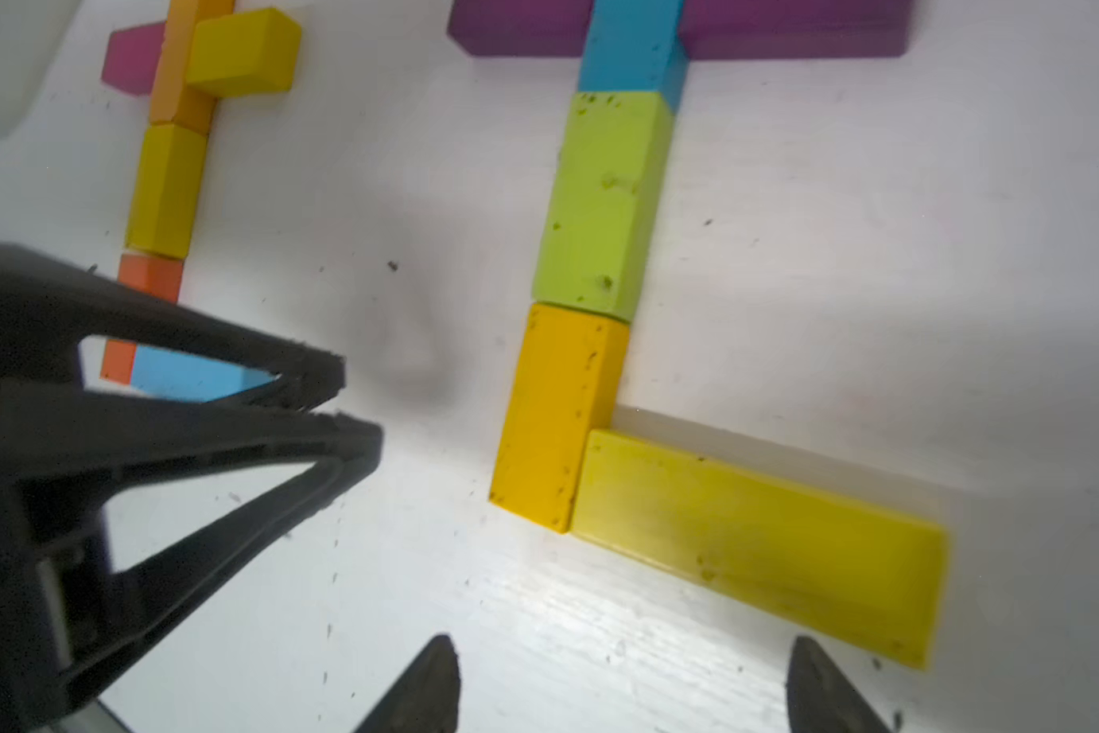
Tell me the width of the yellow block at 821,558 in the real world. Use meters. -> 0.029 m
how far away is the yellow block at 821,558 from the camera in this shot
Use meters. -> 0.124 m
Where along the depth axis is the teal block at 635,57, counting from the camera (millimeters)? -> 157 mm
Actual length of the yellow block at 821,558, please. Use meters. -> 0.088 m
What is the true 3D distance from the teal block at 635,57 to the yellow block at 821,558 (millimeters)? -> 136 mm
